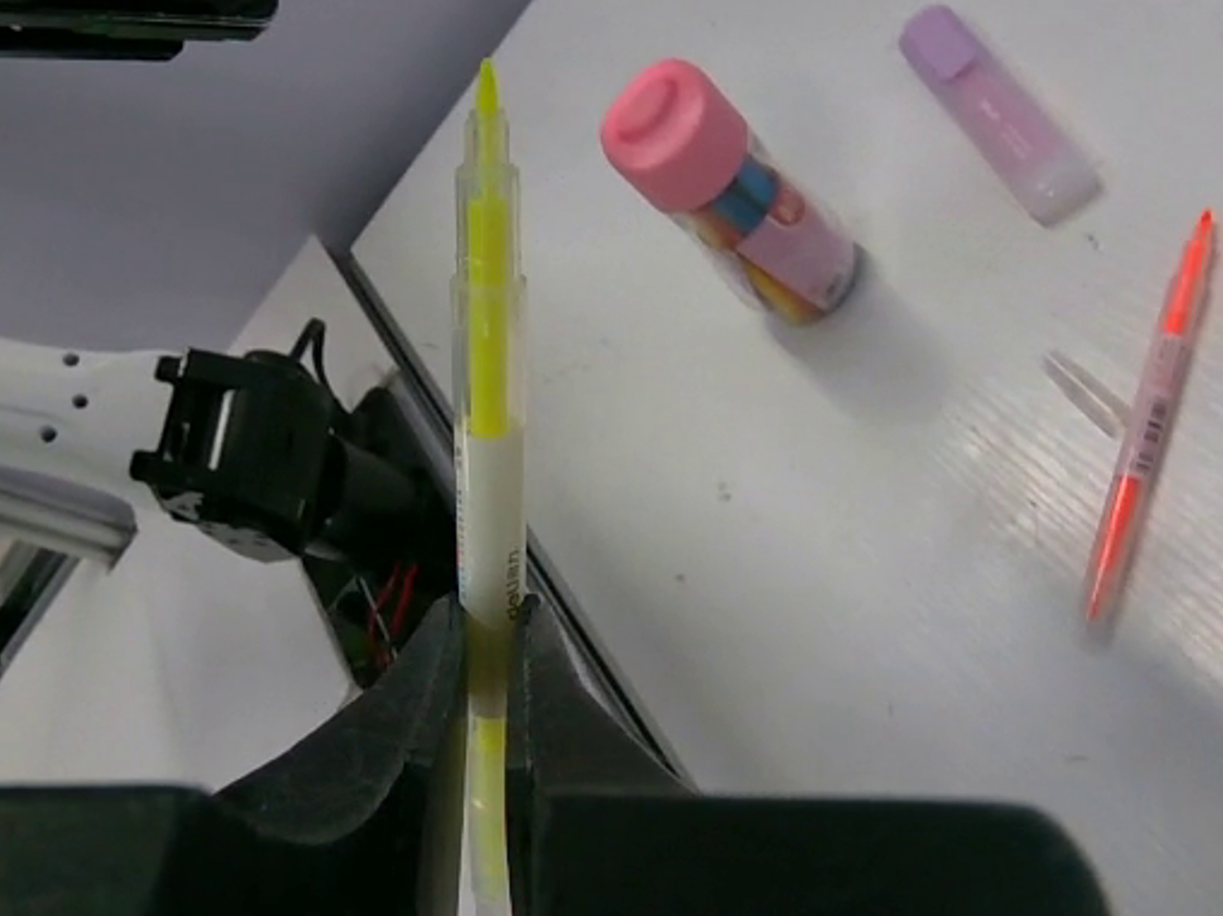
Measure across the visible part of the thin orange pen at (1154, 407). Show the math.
True size ≈ 14.0 cm
Endpoints: (1090, 630), (1211, 212)
Size in pixels = √((1211 - 1090)² + (630 - 212)²) = 435 px
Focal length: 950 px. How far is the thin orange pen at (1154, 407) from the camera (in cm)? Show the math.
Depth = focal length × true size / size in pixels = 950 × 14.0 / 435 = 30.6 cm
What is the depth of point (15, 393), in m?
0.40
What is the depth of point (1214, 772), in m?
0.26
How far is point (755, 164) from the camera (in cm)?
33.0
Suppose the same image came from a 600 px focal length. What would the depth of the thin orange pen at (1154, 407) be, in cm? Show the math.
Depth = focal length × true size / size in pixels = 600 × 14.0 / 435 = 19.3 cm
